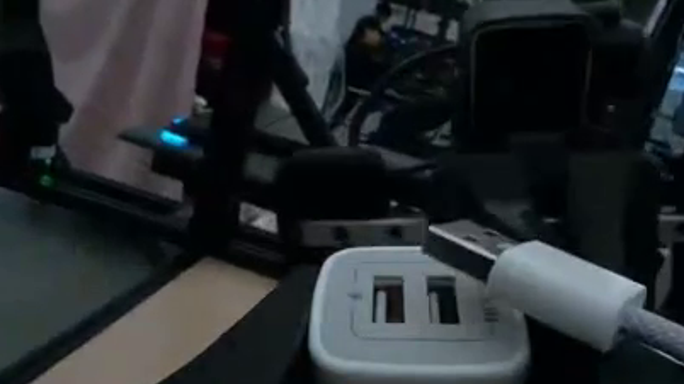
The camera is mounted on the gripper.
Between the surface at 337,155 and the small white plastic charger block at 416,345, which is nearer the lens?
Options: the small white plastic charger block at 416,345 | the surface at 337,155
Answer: the small white plastic charger block at 416,345
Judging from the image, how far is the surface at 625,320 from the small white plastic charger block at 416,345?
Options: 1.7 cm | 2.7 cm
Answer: 2.7 cm
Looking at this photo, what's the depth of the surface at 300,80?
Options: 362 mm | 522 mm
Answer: 522 mm
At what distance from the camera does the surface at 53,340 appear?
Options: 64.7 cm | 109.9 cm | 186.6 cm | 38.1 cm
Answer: 38.1 cm
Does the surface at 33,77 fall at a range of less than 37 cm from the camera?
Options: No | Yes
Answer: No
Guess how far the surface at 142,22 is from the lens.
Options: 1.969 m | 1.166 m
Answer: 1.969 m
